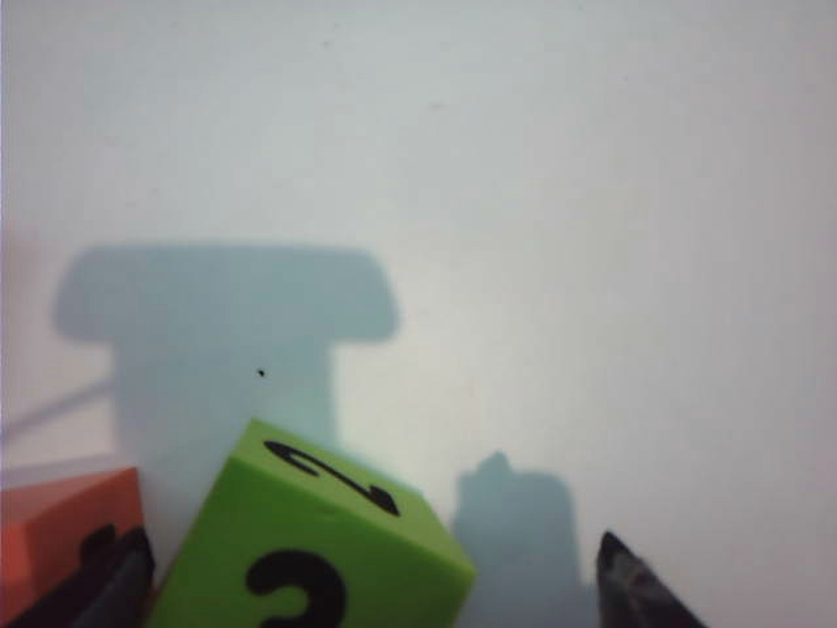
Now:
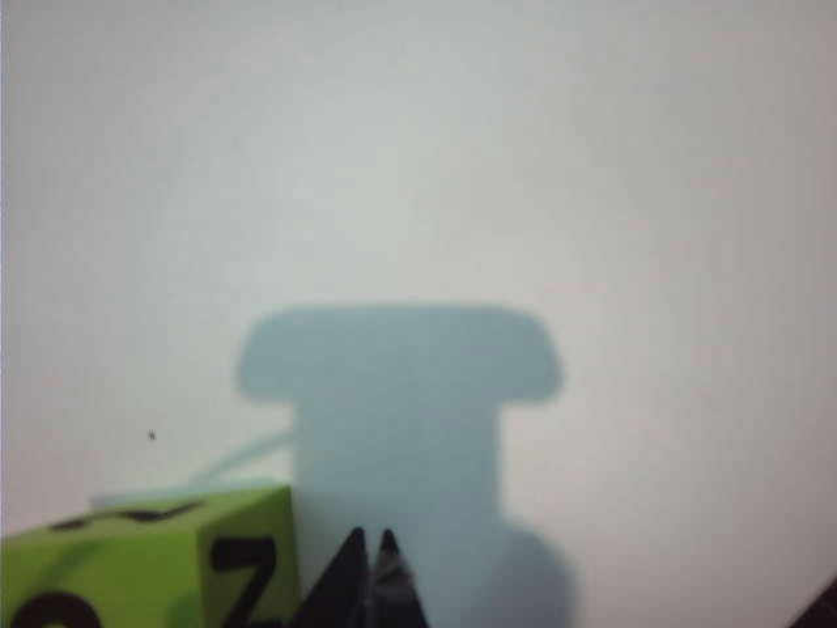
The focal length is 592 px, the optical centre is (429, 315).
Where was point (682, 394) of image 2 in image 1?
[766, 484]
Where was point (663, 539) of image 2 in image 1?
[714, 602]
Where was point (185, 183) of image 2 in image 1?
[377, 121]
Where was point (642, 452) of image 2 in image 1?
[721, 523]
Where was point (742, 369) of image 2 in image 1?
[817, 477]
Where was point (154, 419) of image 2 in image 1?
[278, 350]
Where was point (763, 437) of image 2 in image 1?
[814, 538]
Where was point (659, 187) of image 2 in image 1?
[804, 299]
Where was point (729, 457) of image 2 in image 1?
[785, 547]
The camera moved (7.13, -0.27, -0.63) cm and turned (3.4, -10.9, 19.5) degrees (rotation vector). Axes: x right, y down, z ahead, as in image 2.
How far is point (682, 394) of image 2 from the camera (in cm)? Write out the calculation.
In image 1: (766, 484)
Lens distortion: small
Without the rotation = (766, 484) rotated by (-3.4, 10.9, -19.5) degrees = (993, 386)
Shift in x = 993 - 682 = 311 px
Pixels from centre = 993 - 429 = 564 px
Depth = (focal length · move right - pixels from centre · move ahead) / shift = (592 · 7.13 - 564 · (-0.63)) / 311 = (4220.96 - (-355.32)) / 311 = 4576.28 / 311 = 14.7 cm
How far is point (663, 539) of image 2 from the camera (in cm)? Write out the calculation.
In image 1: (714, 602)
Lens distortion: small
Without the rotation = (714, 602) rotated by (-3.4, 10.9, -19.5) degrees = (984, 537)
Shift in x = 984 - 663 = 321 px
Pixels from centre = 984 - 429 = 555 px
Depth = (focal length · move right - pixels from centre · move ahead) / shift = (592 · 7.13 - 555 · (-0.63)) / 321 = (4220.96 - (-349.65)) / 321 = 4570.61 / 321 = 14.2 cm
